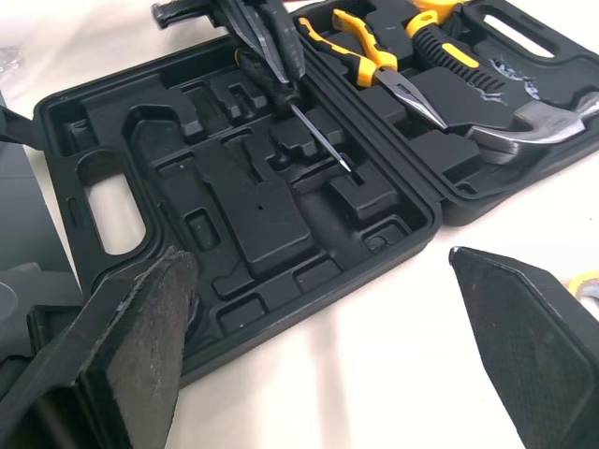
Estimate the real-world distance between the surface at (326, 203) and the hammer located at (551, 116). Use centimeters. Roughly 16.1 centimeters
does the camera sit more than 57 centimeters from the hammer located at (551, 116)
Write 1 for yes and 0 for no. 0
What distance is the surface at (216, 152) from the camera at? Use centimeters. Roughly 24.1 centimeters
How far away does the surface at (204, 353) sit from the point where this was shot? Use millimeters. Roughly 169 millimeters
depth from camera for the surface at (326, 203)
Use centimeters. Roughly 22.1 centimeters
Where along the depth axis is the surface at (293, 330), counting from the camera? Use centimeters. Roughly 19.3 centimeters
